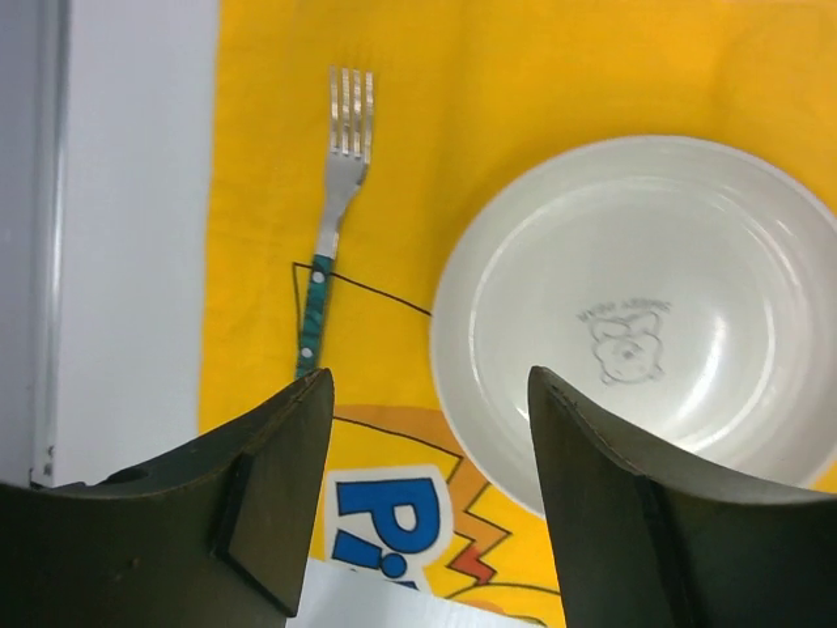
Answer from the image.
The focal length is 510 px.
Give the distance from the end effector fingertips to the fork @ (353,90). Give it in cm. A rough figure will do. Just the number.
19
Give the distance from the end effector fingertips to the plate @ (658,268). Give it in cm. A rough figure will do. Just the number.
16
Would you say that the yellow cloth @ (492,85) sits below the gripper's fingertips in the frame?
no
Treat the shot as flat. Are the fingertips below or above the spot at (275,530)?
above
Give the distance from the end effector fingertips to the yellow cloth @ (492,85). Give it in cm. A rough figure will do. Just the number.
18
